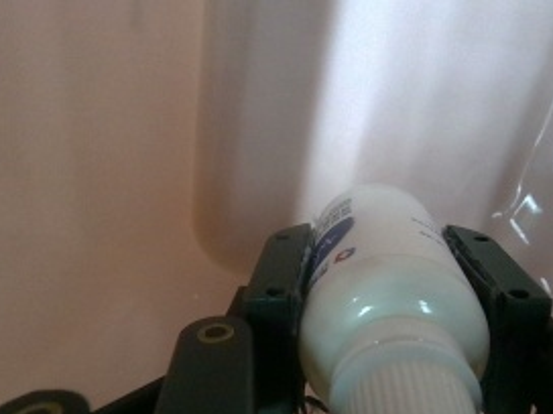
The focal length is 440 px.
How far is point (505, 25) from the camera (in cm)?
11.3
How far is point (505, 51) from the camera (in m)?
0.116
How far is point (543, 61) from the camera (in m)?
0.116
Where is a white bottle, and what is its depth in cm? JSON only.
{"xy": [395, 335], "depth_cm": 6.6}
